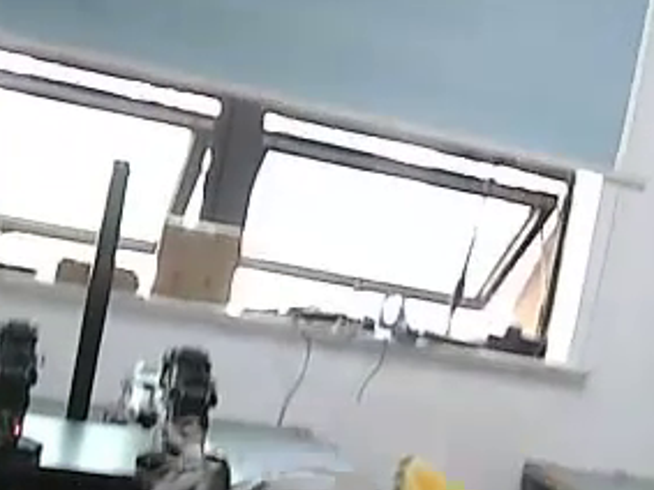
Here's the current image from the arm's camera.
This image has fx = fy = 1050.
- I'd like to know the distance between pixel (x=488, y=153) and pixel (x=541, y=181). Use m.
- 0.17 metres
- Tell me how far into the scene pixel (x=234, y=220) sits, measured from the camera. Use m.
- 2.31 metres
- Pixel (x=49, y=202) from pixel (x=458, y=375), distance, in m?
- 1.03 metres
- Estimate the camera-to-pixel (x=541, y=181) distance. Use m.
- 2.52 metres
